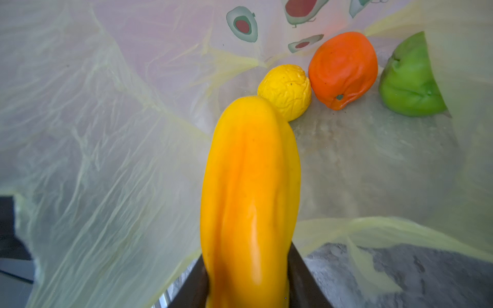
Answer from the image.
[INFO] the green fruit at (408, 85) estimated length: 7 cm
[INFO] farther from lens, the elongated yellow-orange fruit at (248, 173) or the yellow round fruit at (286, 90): the yellow round fruit
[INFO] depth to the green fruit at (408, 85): 17 cm
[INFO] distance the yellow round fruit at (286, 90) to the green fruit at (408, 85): 12 cm
